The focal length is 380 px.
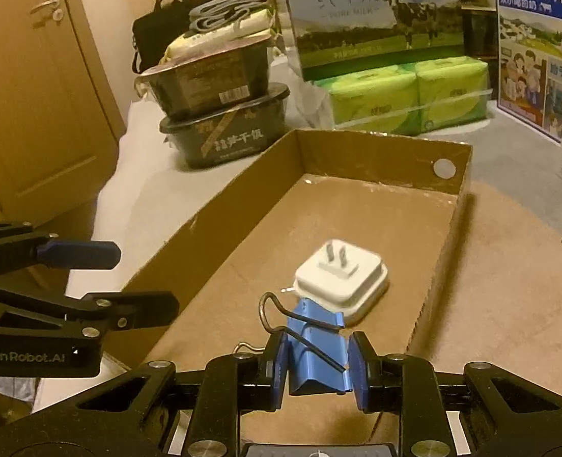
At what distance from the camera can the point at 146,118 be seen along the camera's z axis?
0.93 meters

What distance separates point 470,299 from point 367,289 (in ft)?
0.28

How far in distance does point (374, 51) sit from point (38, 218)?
1.85m

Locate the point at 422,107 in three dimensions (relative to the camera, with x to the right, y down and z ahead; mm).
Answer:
(196, -174, 493)

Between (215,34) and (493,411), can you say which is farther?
(215,34)

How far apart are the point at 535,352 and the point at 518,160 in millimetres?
294

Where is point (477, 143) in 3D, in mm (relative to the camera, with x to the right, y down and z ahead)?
(271, -123, 472)

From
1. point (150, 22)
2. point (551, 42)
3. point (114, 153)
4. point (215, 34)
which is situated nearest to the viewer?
point (551, 42)

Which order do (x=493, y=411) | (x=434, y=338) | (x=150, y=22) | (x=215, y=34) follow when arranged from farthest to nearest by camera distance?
(x=150, y=22) → (x=215, y=34) → (x=434, y=338) → (x=493, y=411)

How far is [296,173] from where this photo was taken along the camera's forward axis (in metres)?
0.47

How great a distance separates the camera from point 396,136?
38.6 cm

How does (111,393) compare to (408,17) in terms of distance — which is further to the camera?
(408,17)

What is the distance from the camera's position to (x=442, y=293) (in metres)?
0.29

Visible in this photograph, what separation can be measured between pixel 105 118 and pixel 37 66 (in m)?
0.43

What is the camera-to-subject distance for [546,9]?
1.166ft

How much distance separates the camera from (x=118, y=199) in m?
0.58

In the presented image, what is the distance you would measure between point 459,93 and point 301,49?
0.24 meters

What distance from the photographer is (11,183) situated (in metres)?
1.54

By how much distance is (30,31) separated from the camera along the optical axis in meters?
1.23

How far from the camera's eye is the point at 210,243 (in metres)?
0.36

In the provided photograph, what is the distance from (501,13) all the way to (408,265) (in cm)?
45.3

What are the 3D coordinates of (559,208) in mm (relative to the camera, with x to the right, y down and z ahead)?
(298, -26, 330)
